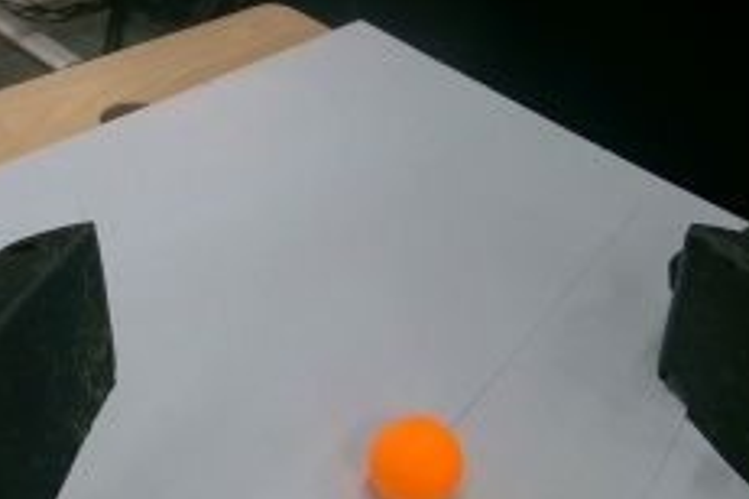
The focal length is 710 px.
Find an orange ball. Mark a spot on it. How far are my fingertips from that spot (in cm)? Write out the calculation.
Where the fingertips would meet: pixel (374, 294), depth ≈ 10.8 cm
Orange ball: pixel (416, 452), depth ≈ 28.6 cm
Forward = object depth − fingertip depth = 28.6 − 10.8 = 17.8 cm
Right of the fingertips ≈ 2.5 cm
Down from the fingertips ≈ 5.6 cm
Straight-line distance = √(forward² + right² + down²) = √(17.8² + 2.5² + 5.6²) = 18.8 cm
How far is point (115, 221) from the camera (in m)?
0.402
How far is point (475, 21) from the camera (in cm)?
137.8
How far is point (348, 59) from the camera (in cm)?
60.0
